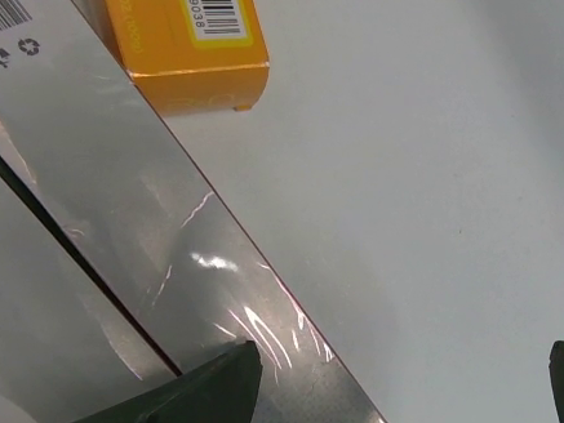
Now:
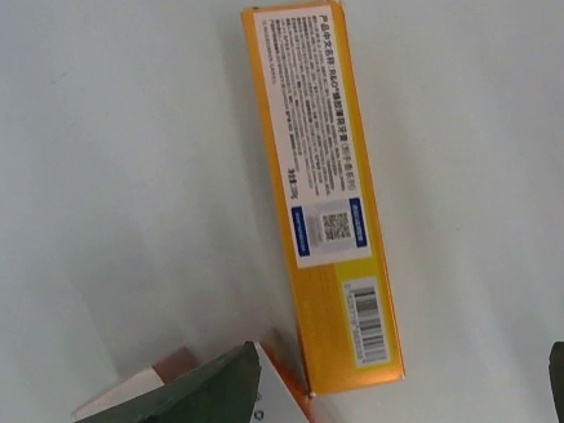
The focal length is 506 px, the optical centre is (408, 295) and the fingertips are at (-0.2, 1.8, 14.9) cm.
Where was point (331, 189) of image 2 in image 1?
out of view
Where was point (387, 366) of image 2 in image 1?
[243, 48]
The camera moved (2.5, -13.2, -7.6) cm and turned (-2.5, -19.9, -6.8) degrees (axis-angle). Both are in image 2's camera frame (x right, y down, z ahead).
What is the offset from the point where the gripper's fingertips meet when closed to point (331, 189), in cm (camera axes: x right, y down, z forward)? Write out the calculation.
Same point in image 1: out of view, so can't triangulate
Depth by eye ≈ 24.2 cm
Right of the camera = (x - centre x) × depth / focal length = (331 - 408) × 24.2 / 506 = -3.7 cm
Down from the camera = (y - centre y) × depth / focal length = (189 - 295) × 24.2 / 506 = -5.1 cm
From the fingertips = (right, down, depth) - fingertips = (-3.7, -5.1, 24.2) - (-0.2, 1.8, 14.9) = (-3.5, -6.9, 9.3) cm
Is that point where the fingertips would close? no
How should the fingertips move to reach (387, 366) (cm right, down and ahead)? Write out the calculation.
Same point in image 1: (243, 48)
Lens distortion: small
Without the rotation = (243, 48) rotated by (2.5, 19.9, 6.8) degrees = (453, 23)
Parallax in y = 23 - 366 = -343 px
Pixels from centre = 23 - 295 = -272 px
Depth = (focal length × move down - pixels from centre × move ahead) / parallax = (506 × (-13.2) - (-272) × (-7.6)) / (-343) = (-6679.2 - 2067.2) / (-343) = -8746.4 / (-343) = 25.5 cm
Right of the camera = (x - centre x) × depth / focal length = (387 - 408) × 25.5 / 506 = -1.1 cm
Down from the camera = (y - centre y) × depth / focal length = (366 - 295) × 25.5 / 506 = 3.6 cm
From the fingertips = (right, down, depth) - fingertips = (-1.1, 3.6, 25.5) - (-0.2, 1.8, 14.9) = (-0.9, 1.8, 10.6) cm
Is that point where the fingertips would close? no
